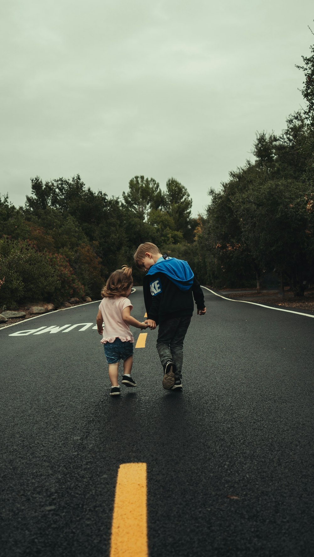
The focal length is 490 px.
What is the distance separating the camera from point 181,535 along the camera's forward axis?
2.36m

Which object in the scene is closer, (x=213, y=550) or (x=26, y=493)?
(x=213, y=550)

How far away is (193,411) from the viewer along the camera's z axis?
449 cm

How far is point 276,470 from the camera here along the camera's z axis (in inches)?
121

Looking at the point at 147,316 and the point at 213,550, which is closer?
the point at 213,550

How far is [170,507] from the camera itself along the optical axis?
2637mm

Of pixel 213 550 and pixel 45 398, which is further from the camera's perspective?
pixel 45 398

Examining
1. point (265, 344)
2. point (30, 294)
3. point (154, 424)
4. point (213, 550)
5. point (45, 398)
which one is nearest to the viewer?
point (213, 550)

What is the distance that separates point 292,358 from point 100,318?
308 centimetres

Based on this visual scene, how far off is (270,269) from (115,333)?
91.9 ft

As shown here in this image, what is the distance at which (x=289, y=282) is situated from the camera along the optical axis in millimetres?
26734

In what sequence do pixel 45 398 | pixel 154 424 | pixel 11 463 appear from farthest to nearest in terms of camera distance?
pixel 45 398 → pixel 154 424 → pixel 11 463

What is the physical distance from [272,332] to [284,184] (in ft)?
42.1

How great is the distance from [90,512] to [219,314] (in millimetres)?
12864

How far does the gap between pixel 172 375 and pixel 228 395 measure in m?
0.61

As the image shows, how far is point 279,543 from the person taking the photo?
2271 mm

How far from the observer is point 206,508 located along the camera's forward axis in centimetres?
261

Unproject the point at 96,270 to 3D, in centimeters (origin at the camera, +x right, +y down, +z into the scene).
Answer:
(-496, -63, 3997)

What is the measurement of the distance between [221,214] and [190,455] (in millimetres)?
27470

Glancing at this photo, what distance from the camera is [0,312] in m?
19.3

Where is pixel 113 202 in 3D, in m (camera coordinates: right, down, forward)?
(-5.43, -9.57, 61.53)

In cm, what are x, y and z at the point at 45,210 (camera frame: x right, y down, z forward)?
(-1289, -791, 5672)

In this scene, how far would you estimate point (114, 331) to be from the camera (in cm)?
519
